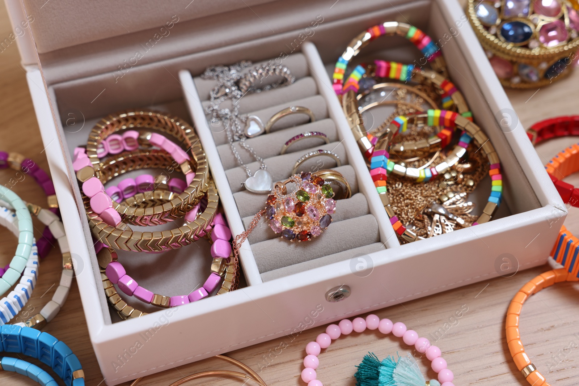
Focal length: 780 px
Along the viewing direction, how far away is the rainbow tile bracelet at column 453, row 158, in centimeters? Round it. 42cm.
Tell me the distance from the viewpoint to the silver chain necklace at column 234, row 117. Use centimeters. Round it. 41cm.
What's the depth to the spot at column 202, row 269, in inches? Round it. 16in.
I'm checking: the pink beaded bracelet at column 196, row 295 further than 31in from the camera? Nope.
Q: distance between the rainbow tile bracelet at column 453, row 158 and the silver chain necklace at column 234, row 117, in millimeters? 118mm.
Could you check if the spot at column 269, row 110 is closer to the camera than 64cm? Yep.
